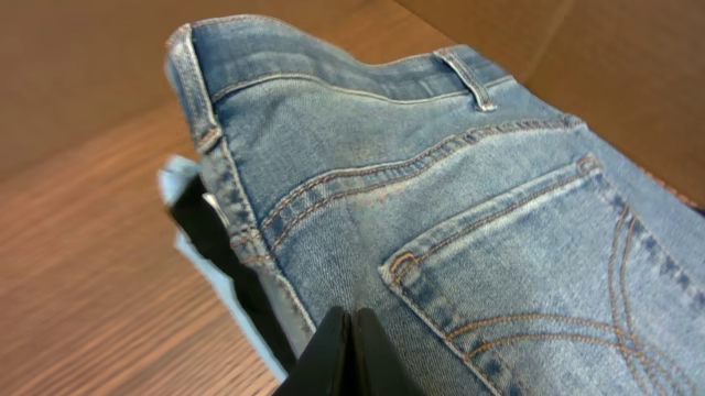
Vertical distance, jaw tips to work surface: 9.6 centimeters
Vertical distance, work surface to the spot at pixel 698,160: 2.6 centimeters
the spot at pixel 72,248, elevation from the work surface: 0.0 centimeters
